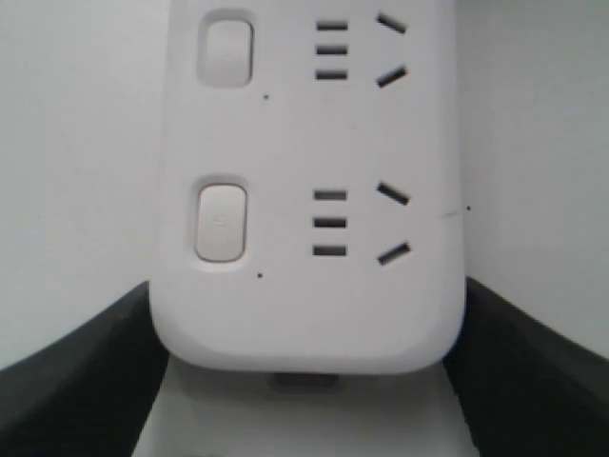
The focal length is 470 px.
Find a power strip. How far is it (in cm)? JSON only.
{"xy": [311, 232], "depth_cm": 10.0}
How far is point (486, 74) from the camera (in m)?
0.14
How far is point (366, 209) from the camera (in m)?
0.10
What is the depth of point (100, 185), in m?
0.14
